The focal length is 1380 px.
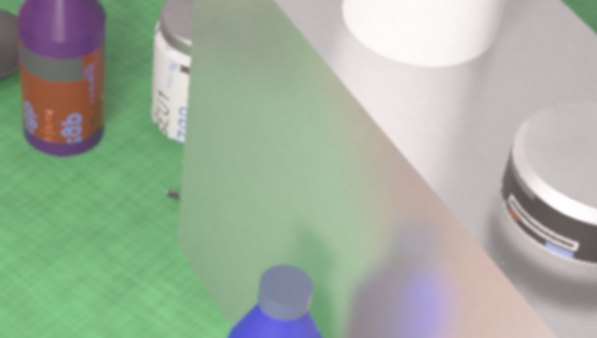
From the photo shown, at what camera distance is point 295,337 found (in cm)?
77.3

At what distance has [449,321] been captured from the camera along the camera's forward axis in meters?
0.70

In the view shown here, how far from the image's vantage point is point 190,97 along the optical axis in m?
0.93

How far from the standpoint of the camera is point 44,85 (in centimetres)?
103.9

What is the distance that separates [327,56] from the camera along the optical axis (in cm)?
75.0

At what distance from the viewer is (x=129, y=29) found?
3.980 ft

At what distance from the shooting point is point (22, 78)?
3.459 feet

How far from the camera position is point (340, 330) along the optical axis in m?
0.82

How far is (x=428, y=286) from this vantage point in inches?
28.05
